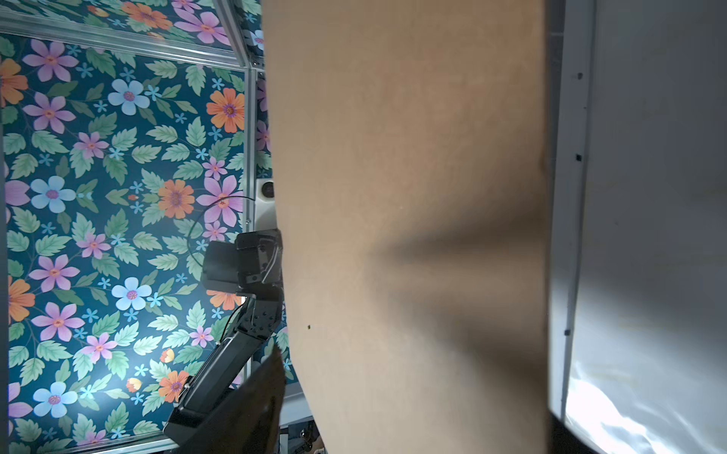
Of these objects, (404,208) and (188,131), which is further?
(188,131)

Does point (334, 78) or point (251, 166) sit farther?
point (251, 166)

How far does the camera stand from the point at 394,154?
79mm

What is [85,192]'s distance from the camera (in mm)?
687

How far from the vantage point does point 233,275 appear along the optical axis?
0.397m

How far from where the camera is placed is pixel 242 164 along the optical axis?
790mm

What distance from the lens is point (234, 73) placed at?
768 millimetres

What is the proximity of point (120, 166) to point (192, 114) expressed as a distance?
231 millimetres

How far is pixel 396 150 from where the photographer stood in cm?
7.7

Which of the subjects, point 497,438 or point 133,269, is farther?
point 133,269

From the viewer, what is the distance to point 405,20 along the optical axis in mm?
66

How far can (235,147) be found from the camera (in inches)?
30.77

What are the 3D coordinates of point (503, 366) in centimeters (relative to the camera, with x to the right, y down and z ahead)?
(2.9, 3.2, 6.0)

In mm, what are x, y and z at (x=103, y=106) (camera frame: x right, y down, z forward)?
(-743, -285, 686)

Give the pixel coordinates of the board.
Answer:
[413, 197]

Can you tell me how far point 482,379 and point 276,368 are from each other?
0.066 meters

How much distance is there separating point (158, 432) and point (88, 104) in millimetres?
901

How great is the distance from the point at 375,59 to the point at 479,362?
87 millimetres
